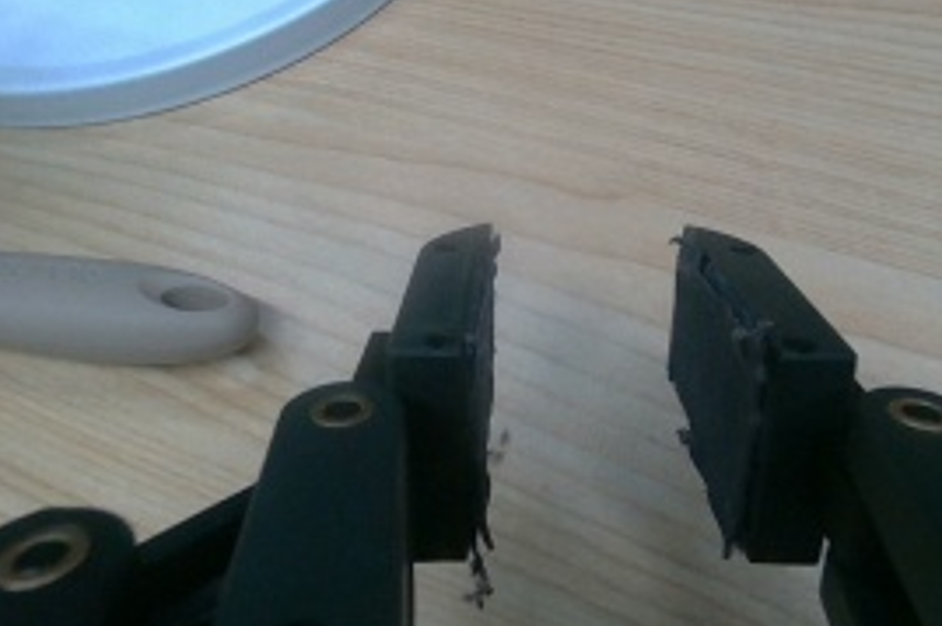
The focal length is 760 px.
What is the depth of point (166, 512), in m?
0.142
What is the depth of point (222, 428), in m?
0.151
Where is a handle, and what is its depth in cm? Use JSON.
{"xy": [92, 309], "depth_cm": 14.8}
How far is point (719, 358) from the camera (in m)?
0.086
